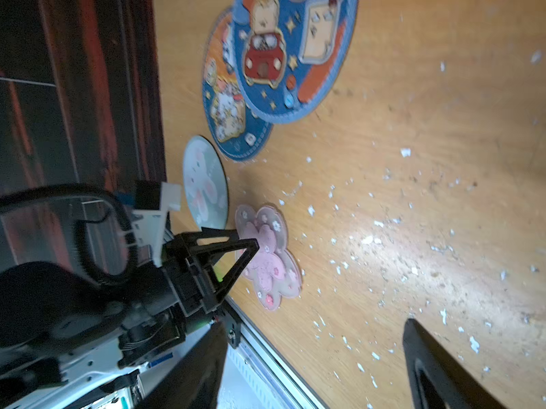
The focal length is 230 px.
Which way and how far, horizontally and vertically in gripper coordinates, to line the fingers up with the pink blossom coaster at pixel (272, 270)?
0.050 metres left; 0.133 metres down.
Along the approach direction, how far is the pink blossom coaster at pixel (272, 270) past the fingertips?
Roughly 0.184 metres.
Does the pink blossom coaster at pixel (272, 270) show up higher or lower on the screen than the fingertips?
Higher.
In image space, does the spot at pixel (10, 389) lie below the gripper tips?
Yes.
